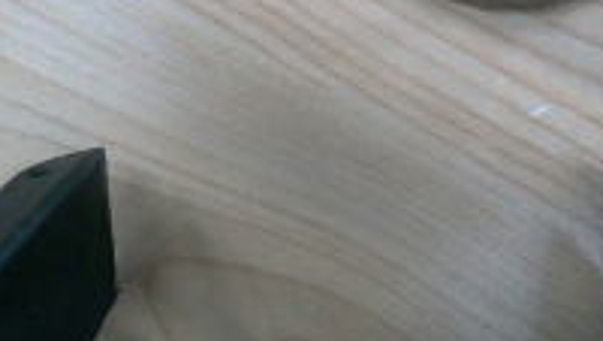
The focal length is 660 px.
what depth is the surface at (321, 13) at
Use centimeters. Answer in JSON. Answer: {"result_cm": 12.7}
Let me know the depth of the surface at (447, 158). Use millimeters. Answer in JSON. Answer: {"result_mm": 112}
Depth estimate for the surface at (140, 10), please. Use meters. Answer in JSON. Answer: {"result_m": 0.127}
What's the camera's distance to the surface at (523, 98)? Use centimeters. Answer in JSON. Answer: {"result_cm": 11.8}
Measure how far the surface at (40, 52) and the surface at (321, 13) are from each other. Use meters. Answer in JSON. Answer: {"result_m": 0.054}
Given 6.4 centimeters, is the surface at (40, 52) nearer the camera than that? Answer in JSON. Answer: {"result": false}
